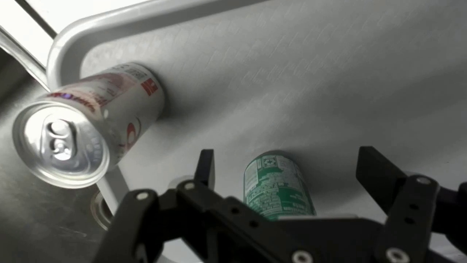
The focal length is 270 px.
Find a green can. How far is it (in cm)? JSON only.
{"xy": [276, 194], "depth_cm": 19.6}
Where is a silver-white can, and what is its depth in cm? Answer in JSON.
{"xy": [78, 129], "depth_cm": 14.3}
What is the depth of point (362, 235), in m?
0.086
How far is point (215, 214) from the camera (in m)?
0.090
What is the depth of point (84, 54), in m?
0.230
